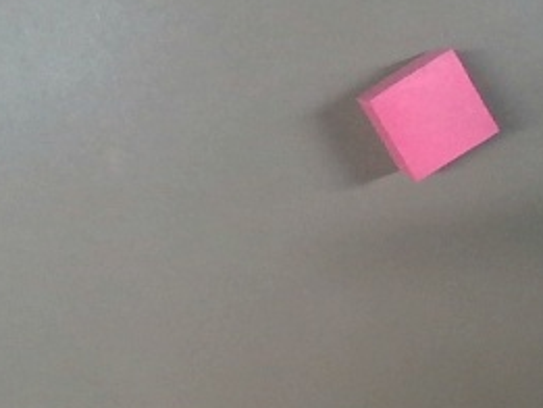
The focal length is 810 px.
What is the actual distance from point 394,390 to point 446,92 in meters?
0.224

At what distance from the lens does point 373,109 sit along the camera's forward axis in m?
0.497

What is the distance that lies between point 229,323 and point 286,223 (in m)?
0.083

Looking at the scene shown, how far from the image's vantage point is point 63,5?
541mm

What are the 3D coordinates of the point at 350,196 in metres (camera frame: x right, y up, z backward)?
(0.054, 0.005, -0.564)

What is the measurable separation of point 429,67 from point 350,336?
0.202 metres

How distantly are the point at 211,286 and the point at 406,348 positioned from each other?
0.483 feet

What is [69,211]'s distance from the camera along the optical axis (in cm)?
56.5

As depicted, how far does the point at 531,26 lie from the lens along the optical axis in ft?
1.787

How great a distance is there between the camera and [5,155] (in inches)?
21.96

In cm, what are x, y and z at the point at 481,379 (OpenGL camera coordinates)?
(15.1, -12.7, -58.6)

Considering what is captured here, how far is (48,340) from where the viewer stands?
0.581 m

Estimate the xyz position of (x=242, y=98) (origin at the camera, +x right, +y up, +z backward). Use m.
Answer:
(-0.020, 0.072, -0.552)

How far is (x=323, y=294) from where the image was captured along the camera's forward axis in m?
0.575

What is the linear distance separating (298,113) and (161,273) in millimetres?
149

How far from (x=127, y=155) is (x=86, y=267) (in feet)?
0.284

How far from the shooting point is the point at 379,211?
0.566 metres

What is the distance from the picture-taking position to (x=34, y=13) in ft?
1.779
